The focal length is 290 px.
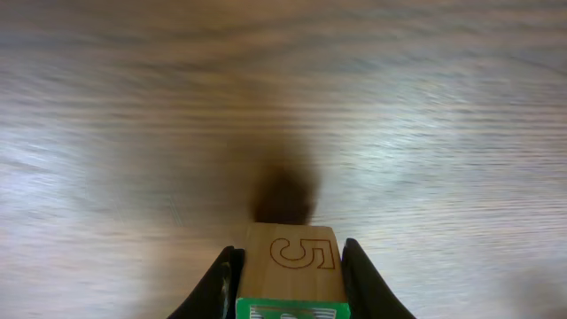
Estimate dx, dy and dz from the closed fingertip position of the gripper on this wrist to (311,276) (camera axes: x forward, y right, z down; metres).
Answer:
(-0.019, 0.008, -0.002)

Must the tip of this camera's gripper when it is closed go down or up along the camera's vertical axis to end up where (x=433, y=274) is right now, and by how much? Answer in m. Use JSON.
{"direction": "down", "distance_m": 0.026}

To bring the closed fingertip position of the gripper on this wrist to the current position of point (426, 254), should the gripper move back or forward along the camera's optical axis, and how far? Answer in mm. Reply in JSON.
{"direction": "forward", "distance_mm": 40}

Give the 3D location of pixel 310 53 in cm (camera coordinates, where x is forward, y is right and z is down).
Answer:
(7.1, 0.7, -2.6)

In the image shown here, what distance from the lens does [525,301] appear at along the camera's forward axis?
0.621ft

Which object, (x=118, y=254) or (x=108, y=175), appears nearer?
(x=108, y=175)

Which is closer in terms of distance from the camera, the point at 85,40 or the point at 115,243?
the point at 85,40

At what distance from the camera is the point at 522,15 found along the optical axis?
0.241 feet

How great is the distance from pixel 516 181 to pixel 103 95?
0.477 ft

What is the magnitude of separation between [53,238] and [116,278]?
0.094ft

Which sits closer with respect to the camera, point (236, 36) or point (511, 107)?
point (236, 36)

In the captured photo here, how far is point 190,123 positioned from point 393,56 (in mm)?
57

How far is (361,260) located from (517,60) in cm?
7.2

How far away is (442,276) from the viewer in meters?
0.151

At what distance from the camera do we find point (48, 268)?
0.103 metres

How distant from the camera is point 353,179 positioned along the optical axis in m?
0.099

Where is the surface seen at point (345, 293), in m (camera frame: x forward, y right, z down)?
(0.071, 0.015, 0.033)

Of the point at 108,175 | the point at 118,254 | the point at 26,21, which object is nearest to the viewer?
the point at 26,21

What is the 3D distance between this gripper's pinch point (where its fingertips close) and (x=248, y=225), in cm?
1.6

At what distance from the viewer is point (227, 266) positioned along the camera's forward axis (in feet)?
0.248

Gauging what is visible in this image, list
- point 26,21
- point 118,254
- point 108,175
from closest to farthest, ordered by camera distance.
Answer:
1. point 26,21
2. point 108,175
3. point 118,254

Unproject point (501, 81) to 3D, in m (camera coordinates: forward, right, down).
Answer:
(0.084, 0.065, -0.023)

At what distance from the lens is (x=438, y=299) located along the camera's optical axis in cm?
16.7

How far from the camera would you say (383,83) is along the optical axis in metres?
0.079

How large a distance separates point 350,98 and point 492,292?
172mm

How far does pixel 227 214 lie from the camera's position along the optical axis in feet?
0.329

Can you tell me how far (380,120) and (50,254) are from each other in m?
0.120
